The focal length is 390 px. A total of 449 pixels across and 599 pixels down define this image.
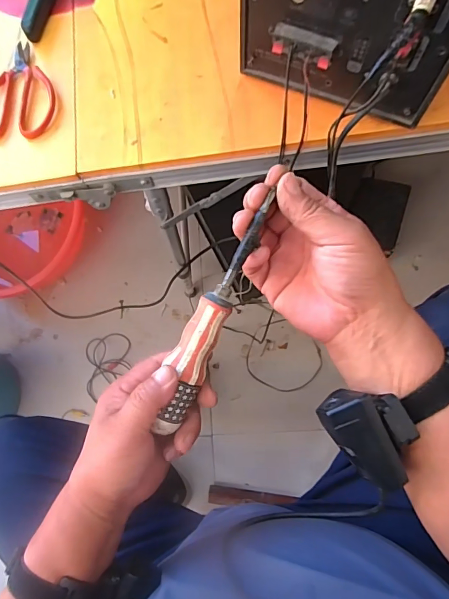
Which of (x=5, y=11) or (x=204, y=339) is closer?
(x=204, y=339)

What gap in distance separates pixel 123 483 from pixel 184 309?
63.5cm

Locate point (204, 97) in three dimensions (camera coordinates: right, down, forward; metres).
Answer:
(-0.023, -0.184, 0.407)

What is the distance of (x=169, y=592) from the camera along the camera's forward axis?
255mm

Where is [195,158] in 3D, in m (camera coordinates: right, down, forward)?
(-0.031, -0.128, 0.397)

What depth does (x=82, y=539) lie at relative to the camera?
26.1cm

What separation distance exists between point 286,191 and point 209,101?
0.173 m

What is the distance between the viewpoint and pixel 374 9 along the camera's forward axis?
0.310m

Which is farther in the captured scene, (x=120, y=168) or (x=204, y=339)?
(x=120, y=168)

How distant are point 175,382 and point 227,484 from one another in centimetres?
61.6

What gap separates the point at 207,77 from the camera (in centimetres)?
41.2

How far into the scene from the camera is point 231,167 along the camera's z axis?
415 mm

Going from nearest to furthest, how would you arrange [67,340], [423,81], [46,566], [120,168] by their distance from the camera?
[46,566]
[423,81]
[120,168]
[67,340]

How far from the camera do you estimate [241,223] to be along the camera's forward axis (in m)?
0.293

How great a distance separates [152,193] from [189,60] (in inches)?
5.29

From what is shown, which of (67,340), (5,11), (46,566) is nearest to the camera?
(46,566)

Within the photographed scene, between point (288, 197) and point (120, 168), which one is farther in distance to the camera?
point (120, 168)

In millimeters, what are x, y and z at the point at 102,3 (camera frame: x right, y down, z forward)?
(-128, -293, 439)

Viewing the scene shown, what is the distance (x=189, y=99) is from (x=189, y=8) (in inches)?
3.79

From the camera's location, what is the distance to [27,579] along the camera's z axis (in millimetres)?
250

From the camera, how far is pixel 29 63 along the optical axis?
1.375ft

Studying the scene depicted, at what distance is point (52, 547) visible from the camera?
0.834 ft

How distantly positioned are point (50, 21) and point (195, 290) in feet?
1.842
